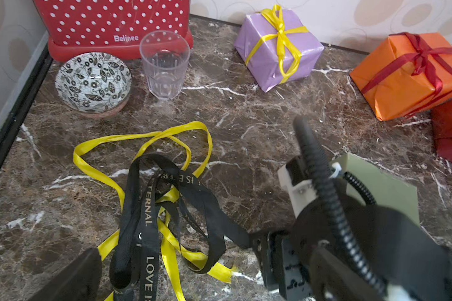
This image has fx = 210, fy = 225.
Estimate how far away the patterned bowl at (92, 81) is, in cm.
34.8
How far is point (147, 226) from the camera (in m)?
0.30
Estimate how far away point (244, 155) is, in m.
0.40
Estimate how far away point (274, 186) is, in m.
0.38
